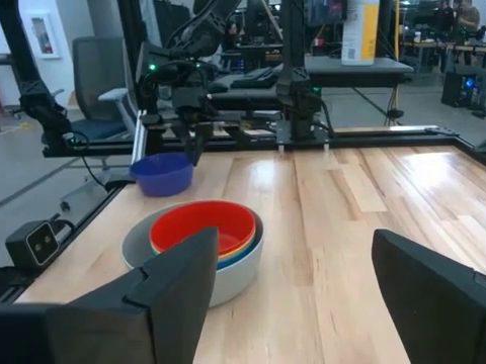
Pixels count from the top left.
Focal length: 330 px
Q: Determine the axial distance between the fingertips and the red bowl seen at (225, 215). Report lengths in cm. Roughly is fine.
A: 28 centimeters
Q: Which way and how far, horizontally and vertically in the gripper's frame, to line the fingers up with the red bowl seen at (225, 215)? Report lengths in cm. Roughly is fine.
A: left 7 centimeters and down 13 centimeters
